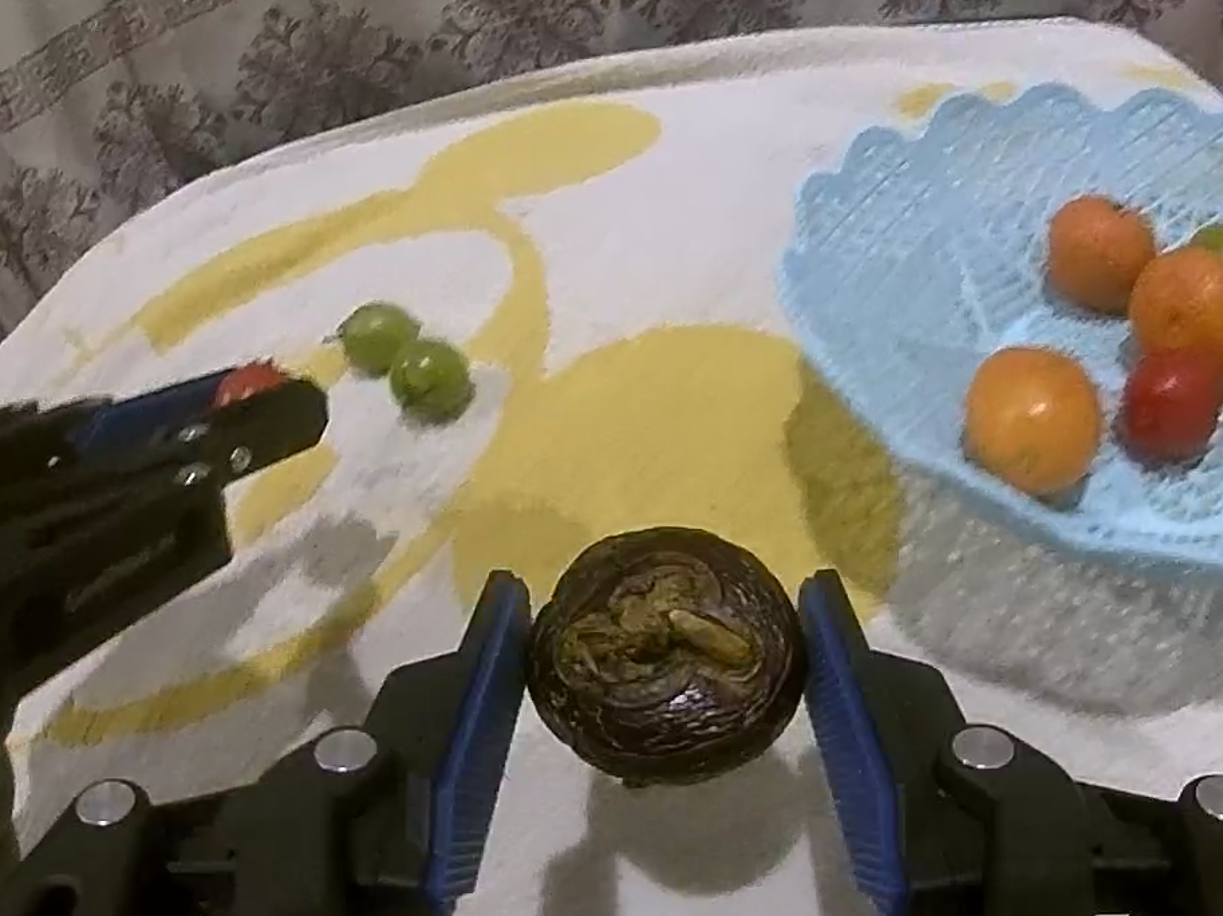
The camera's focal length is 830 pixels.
**Question:** Would a person carrying the pale blue lattice basket at x=915, y=263 over to the dark brown round fruit at x=669, y=662 have to move it toward the right or the left side of the photo?
**Answer:** left

**Question:** Which side of the image would the dark brown round fruit at x=669, y=662 move toward on its way to the green fruit at x=432, y=378, the left or the right?
**Answer:** left

**Question:** When the green fruit at x=432, y=378 is the comparison point, does the dark brown round fruit at x=669, y=662 sit farther from the camera or closer to it?
**Answer:** closer

**Question:** Is the dark brown round fruit at x=669, y=662 too wide for a 8cm grip?
**Answer:** no

